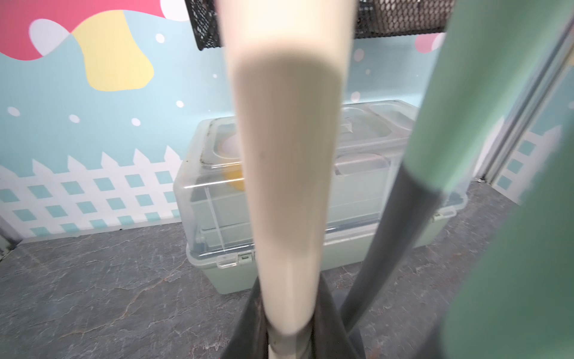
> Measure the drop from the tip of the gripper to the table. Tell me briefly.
The drop is 23.6cm.
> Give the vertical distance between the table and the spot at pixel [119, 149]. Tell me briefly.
It's 15.7cm up.
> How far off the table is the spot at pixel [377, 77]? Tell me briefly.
It's 25.1cm up.
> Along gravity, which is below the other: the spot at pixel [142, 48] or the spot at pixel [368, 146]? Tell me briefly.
The spot at pixel [368, 146] is lower.
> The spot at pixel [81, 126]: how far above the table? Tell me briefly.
Its height is 20.4cm.
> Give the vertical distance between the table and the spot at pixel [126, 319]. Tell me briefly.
It's 0.0cm up.
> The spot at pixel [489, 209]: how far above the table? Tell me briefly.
It's 0.0cm up.
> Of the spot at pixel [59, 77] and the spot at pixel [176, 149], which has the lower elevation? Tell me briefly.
The spot at pixel [176, 149] is lower.
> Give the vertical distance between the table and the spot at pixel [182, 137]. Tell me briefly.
Its height is 16.8cm.
